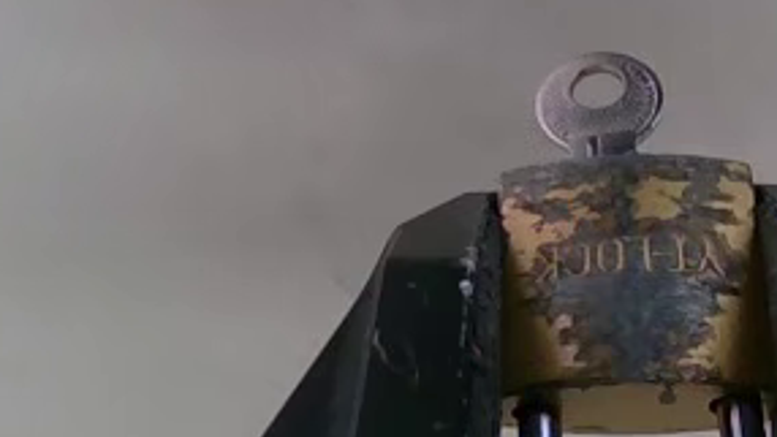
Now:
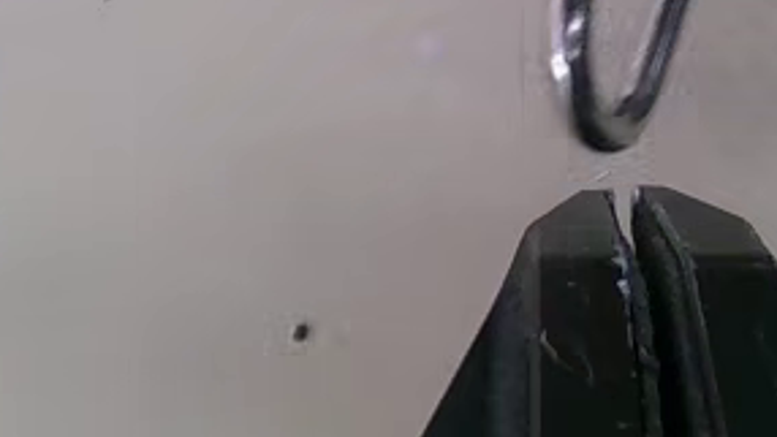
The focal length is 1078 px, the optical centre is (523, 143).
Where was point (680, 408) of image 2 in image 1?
on the gripper
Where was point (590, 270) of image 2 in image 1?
on the gripper
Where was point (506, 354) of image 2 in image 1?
on the gripper
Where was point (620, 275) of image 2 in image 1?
on the gripper
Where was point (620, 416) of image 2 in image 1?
on the gripper
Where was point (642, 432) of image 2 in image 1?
on the gripper
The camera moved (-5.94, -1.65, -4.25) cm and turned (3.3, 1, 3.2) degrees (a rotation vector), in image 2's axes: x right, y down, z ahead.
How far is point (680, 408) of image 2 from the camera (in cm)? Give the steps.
Match in image 1: it moves with the camera, so can't triangulate
Estimated depth ≈ 6.8 cm
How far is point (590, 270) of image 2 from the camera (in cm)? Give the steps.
Match in image 1: it moves with the camera, so can't triangulate
Estimated depth ≈ 7.7 cm
